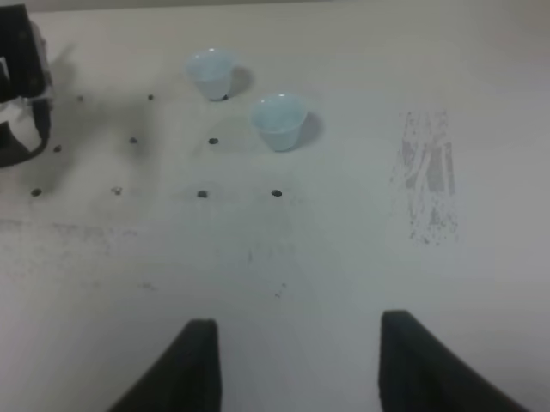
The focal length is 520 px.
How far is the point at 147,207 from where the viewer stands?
19.63 inches

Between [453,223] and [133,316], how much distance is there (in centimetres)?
27.7

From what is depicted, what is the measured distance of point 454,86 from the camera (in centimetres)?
56.5

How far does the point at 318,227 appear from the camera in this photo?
46.1 centimetres

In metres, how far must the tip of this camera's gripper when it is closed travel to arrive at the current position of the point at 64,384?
0.049

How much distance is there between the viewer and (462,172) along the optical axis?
483mm

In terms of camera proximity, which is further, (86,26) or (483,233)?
(86,26)

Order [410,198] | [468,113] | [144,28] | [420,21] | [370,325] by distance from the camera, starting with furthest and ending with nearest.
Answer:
1. [144,28]
2. [420,21]
3. [468,113]
4. [410,198]
5. [370,325]

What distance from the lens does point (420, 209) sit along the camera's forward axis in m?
0.462

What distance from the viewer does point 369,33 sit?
648 mm

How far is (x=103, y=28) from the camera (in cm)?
72.5

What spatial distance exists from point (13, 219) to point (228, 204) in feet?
0.684

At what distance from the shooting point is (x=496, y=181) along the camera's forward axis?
0.473 m

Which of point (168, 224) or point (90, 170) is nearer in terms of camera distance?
point (168, 224)

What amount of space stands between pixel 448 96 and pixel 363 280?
247 mm

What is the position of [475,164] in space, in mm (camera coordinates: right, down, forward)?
(184, -40, 489)

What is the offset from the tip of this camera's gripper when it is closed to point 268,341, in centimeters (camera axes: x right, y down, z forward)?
(-0.9, 7.2, 27.6)

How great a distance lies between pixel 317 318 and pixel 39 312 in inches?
9.02

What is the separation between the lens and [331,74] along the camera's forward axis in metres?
0.602

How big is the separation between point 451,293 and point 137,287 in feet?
0.836

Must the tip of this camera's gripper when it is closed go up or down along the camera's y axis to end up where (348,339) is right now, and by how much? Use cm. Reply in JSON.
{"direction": "down", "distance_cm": 6.9}

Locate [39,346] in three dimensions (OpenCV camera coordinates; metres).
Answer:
(-0.187, 0.110, 0.416)

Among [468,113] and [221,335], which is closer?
[221,335]

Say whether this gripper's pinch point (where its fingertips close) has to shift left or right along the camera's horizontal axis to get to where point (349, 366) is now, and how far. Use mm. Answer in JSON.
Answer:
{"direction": "right", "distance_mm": 49}

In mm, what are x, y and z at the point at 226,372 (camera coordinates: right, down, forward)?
(-37, 121, 385)

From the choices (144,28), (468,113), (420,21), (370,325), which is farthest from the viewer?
(144,28)

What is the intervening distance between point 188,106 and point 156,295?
244 mm
